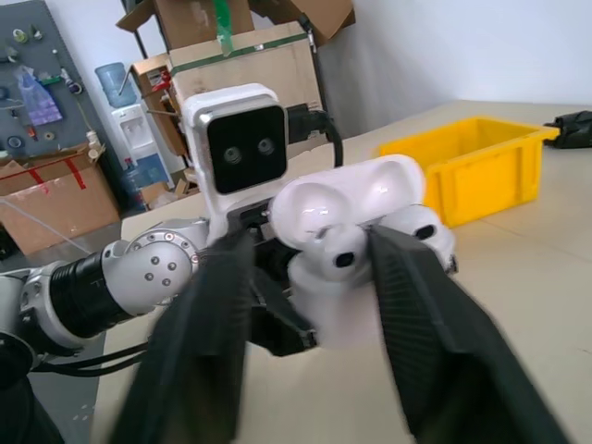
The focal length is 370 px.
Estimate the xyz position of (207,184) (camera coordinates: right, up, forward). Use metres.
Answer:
(-0.044, 0.019, 0.190)

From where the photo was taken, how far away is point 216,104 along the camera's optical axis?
174 mm

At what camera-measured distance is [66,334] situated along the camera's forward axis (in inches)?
9.67

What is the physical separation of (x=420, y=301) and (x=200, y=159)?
0.473 feet

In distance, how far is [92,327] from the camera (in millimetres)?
253

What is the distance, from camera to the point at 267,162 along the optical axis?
0.193m

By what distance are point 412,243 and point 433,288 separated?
0.016 metres

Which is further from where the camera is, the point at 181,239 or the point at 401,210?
the point at 181,239

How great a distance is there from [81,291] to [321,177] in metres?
0.213

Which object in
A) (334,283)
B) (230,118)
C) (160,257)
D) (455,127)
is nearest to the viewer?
(334,283)

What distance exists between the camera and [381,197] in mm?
112

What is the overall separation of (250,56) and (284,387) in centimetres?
102.3

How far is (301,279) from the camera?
10.8 centimetres

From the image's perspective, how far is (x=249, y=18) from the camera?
3.532 feet

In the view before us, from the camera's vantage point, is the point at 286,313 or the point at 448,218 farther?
the point at 448,218

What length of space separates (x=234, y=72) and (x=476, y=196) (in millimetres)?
876

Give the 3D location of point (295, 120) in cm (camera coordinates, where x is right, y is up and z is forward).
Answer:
(0.2, 5.6, 20.3)

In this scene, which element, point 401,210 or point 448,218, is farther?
point 448,218

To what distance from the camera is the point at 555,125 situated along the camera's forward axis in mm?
522

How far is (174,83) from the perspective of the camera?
1.017 m

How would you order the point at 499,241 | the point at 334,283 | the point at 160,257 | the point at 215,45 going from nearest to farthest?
the point at 334,283 → the point at 160,257 → the point at 499,241 → the point at 215,45

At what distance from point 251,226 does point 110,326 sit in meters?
0.150

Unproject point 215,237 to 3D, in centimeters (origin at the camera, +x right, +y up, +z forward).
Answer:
(-4.3, -0.9, 20.6)
